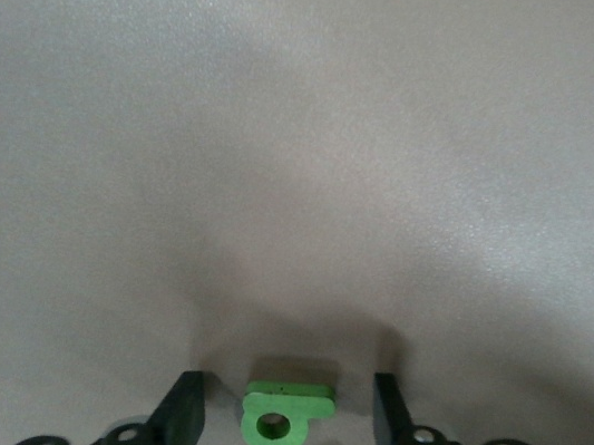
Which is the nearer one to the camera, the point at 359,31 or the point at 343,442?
the point at 359,31

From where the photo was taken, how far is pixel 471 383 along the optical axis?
0.15 metres

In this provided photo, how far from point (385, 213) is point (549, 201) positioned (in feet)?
0.18

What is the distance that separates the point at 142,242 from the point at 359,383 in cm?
9.0

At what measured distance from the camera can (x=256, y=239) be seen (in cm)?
14.4

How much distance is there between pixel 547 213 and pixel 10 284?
18.3 centimetres

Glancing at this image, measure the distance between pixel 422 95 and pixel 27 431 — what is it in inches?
7.15

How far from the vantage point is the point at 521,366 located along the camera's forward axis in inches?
5.87

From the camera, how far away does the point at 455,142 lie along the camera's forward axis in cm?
13.8

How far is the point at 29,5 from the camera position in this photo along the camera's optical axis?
0.443ft

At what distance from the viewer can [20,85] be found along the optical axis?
0.14m

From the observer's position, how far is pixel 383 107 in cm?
13.7

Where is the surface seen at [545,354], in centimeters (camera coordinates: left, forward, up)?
(-8.9, 14.8, -4.7)

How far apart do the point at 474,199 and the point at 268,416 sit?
10.5 centimetres

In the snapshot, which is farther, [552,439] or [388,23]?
[552,439]

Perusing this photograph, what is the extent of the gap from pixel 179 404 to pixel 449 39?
14.0 cm

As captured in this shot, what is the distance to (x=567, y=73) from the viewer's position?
134 millimetres

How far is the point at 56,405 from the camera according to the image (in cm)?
15.5

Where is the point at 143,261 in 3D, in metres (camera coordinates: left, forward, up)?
(0.051, 0.146, -0.013)

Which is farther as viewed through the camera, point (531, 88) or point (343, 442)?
point (343, 442)

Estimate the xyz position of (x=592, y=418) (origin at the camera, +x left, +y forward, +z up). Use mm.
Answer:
(-110, 151, -73)
